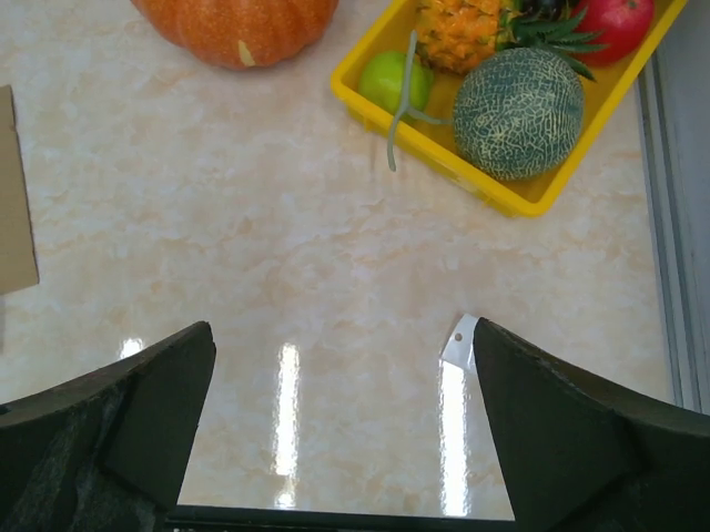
Of point x=326, y=490 and point x=75, y=220, the more remote from the camera is point x=75, y=220.
The z-distance from the camera to point x=359, y=58 is 44 centimetres.
The camera is separated from point x=233, y=484 by 41 centimetres.
In the depth comparison of point x=586, y=413 and point x=127, y=29, the closer one is point x=586, y=413.
Looking through the camera, point x=196, y=405 is about 13 centimetres away.
